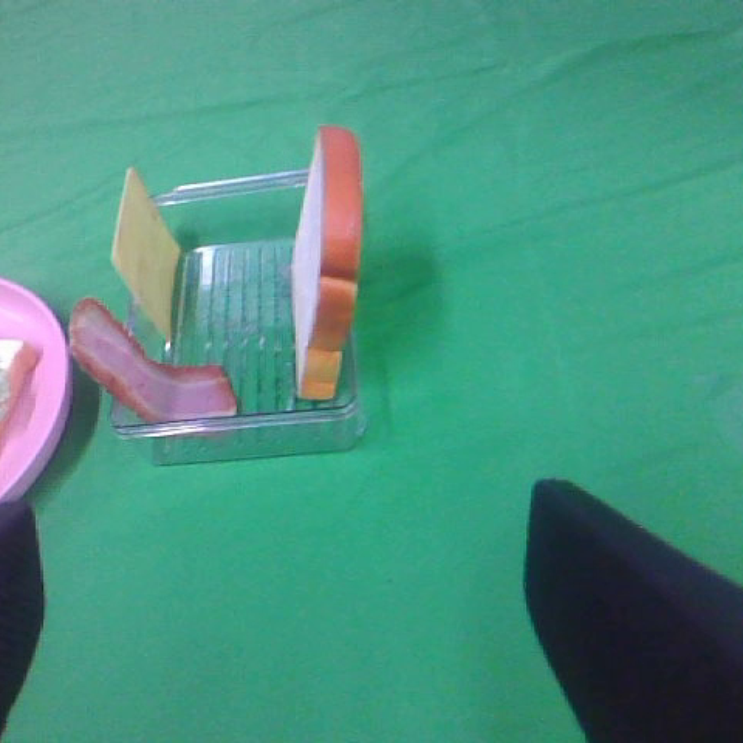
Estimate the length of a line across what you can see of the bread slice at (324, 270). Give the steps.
Actual span ≈ 14.1 cm
Edge pixels: (312, 399), (338, 128)
Span in the image = √((338 - 312)² + (399 - 128)²) = 272 px
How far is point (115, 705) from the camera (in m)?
0.363
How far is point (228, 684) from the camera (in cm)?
35.9
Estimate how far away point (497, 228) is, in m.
0.500
